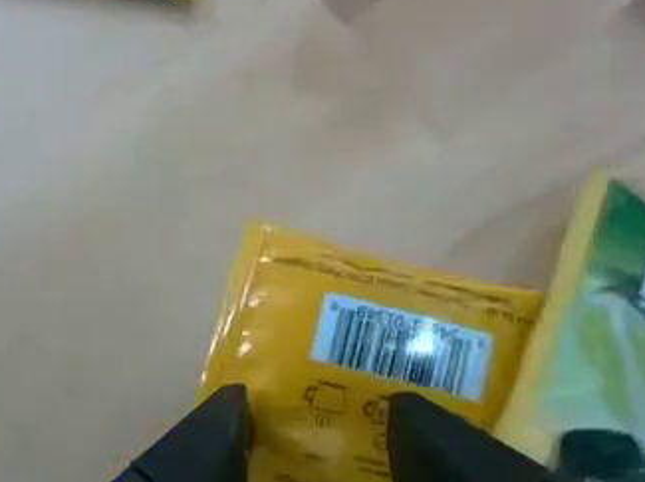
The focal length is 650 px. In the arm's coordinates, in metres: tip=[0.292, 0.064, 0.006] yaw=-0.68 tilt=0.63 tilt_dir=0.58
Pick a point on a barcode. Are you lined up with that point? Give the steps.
Barcode: pixel (387, 348)
Where the gripper would land, going straight down: (323, 417)
Offset right in the image ≈ 0.009 m
Offset up in the image ≈ 0.011 m
Image right, in the arm's axes = (cos(yaw), sin(yaw)) = (cos(-0.68), sin(-0.68)) = (0.778, -0.629)
Image up, in the arm's axes = (-sin(yaw), cos(yaw)) = (0.629, 0.778)
Move = offset right × image right + offset up × image up = 0.009 × (0.778, -0.629) + 0.011 × (0.629, 0.778) = (0.014, 0.003) m
Target = tip + move = (0.292, 0.064) + (0.014, 0.003) = (0.306, 0.067) m
Distance to move = √(0.014² + 0.003²) = 0.014 m
Lined up (within 0.02 m)? 0.014 < 0.02, so yes
